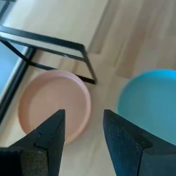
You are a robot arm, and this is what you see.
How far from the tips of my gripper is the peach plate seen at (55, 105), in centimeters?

29.6

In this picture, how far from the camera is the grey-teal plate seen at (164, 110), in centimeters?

33.3

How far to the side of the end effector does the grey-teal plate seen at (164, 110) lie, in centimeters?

right by 18.4

